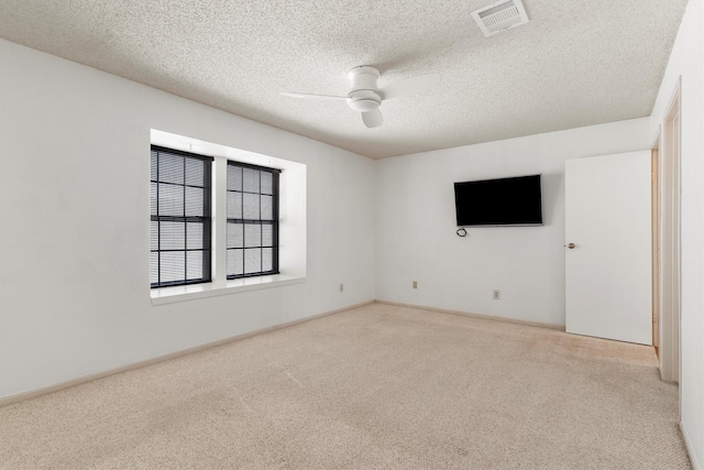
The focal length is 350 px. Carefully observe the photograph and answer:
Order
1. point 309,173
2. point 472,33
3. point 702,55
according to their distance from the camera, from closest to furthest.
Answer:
point 702,55 → point 472,33 → point 309,173

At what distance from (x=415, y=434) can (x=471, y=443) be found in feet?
1.03

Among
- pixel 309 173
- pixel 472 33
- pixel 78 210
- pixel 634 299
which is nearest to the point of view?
pixel 472 33

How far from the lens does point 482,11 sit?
207 cm

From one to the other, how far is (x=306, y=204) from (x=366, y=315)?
1855 mm

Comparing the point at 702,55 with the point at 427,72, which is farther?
the point at 427,72

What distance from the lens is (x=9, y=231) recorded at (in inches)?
95.7

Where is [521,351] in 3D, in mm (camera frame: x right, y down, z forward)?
(1727, 1185, 3518)

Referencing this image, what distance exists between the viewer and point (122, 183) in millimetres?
3012

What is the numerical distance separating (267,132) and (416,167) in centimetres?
254

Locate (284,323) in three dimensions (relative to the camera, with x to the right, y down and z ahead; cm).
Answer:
(-87, 113, 444)

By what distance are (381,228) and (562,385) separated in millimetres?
3814

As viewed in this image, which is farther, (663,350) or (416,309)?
(416,309)

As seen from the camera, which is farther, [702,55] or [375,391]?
[375,391]

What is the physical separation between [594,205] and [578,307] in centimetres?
122

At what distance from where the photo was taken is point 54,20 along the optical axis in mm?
2199

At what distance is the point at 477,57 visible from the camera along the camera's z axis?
263 cm

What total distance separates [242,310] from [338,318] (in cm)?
145

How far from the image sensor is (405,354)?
3410 mm

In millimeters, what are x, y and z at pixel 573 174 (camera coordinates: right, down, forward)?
(2664, -727, 4160)

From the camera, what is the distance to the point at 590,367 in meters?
3.09

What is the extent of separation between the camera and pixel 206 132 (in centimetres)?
364

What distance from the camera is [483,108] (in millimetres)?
3656
